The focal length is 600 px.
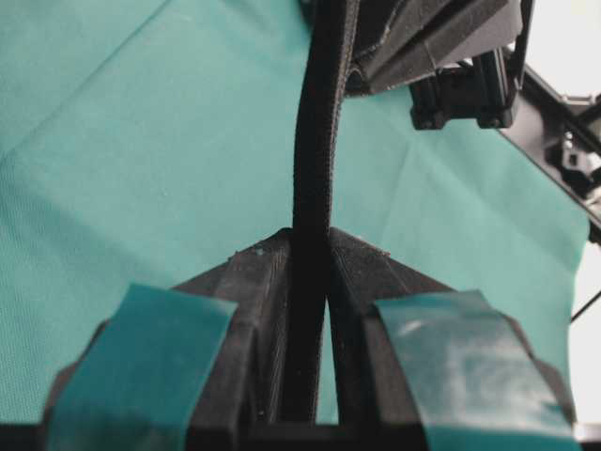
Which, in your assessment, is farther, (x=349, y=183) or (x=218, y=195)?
(x=349, y=183)

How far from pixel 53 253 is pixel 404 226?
289mm

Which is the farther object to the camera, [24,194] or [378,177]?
[378,177]

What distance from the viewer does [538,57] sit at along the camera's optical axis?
2.830 feet

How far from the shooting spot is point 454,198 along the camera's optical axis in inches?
22.32

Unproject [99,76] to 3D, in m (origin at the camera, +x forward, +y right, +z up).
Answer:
(0.395, -0.127, 0.096)

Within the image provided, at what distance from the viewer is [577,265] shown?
0.639 metres

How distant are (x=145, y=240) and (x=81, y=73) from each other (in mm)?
122

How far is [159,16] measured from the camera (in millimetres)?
455

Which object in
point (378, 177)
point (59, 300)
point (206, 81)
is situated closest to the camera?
point (59, 300)

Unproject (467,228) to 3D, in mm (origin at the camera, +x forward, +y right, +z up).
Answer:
(556, 164, -6)

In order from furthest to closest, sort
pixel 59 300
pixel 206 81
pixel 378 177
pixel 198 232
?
pixel 378 177 > pixel 206 81 > pixel 198 232 > pixel 59 300

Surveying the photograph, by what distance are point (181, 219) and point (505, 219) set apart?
1.191 feet

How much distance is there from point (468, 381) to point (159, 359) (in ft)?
0.114

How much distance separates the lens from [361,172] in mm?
507

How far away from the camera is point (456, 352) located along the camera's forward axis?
7.0cm

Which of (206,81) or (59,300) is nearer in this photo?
(59,300)

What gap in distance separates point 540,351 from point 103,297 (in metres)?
0.394

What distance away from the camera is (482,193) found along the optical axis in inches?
23.63

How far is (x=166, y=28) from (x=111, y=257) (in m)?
0.203

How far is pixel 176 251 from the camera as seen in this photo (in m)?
0.365

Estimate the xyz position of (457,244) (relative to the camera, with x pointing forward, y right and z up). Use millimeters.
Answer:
(537, 150, -20)

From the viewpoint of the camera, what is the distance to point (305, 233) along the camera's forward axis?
0.143m
